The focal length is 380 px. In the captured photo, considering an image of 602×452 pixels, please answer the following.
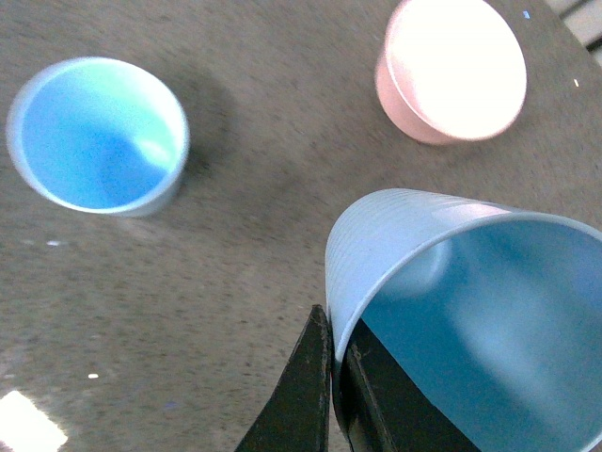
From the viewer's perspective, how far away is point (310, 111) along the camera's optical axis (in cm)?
28.5

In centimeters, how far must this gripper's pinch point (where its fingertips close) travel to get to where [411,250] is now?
3.4

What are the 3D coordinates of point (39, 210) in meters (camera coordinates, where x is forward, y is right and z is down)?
(0.230, -0.163, -0.012)

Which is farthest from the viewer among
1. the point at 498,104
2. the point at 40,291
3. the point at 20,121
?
the point at 498,104

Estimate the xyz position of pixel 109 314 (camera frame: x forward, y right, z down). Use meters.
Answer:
(0.234, -0.120, 0.053)

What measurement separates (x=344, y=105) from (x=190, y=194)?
137 millimetres

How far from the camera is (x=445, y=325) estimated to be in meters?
0.156

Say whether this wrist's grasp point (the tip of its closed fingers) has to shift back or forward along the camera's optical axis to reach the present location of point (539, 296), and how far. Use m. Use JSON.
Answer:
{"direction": "forward", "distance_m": 0.025}

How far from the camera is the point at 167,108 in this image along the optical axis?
18.9 centimetres

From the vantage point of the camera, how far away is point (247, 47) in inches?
11.00

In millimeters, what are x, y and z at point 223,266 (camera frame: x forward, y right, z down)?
(255, -53, 25)

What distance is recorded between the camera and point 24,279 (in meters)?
0.224

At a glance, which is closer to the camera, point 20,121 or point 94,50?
point 20,121

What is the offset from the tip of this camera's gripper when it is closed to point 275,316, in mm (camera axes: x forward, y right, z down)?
(159, -26, 37)

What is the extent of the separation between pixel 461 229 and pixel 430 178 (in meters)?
0.246

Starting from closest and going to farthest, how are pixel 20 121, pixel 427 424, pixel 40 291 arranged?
pixel 427 424 < pixel 20 121 < pixel 40 291

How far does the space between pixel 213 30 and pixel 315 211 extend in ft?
0.502

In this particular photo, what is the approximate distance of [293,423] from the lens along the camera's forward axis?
0.201 feet

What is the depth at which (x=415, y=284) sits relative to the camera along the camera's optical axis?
0.173 m

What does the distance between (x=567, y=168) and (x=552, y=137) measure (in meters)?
0.031

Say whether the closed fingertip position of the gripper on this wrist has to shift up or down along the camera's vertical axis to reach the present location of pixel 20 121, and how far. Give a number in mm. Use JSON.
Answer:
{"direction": "up", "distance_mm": 72}

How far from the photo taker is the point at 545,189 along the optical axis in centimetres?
33.3

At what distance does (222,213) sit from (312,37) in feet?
0.519

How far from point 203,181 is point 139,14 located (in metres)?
0.127

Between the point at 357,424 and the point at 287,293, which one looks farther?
the point at 287,293

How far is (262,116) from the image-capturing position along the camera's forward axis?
275 millimetres

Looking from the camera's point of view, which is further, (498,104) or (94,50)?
(498,104)
